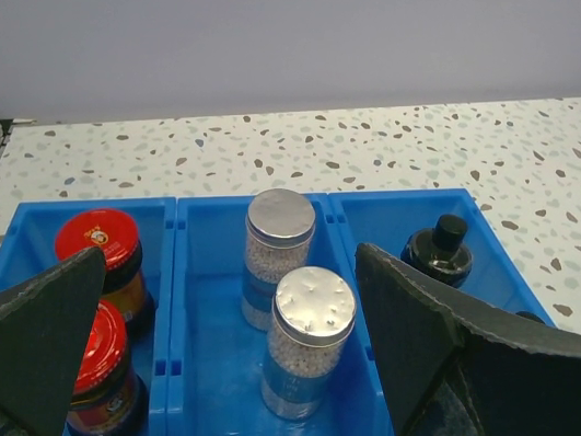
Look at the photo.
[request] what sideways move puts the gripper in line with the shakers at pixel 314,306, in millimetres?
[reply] Right 50 mm
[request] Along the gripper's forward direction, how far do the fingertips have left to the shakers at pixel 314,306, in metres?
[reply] 0.050 m
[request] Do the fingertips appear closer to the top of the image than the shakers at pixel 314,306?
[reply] Yes
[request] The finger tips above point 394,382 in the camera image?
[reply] Yes
